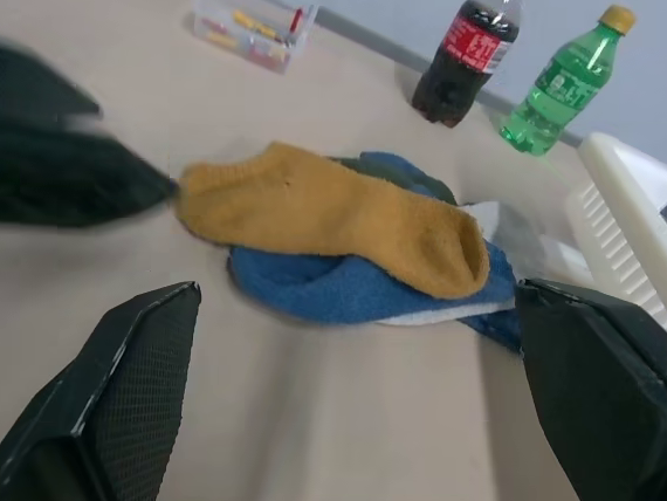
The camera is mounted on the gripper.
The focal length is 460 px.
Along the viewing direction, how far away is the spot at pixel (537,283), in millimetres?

93 mm

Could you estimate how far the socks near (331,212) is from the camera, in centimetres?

24.8 cm

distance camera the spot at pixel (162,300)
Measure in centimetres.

8.4 cm

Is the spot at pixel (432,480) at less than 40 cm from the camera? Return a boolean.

true

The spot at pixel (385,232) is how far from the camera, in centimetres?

24.8 cm

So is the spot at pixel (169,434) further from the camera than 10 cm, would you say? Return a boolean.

false

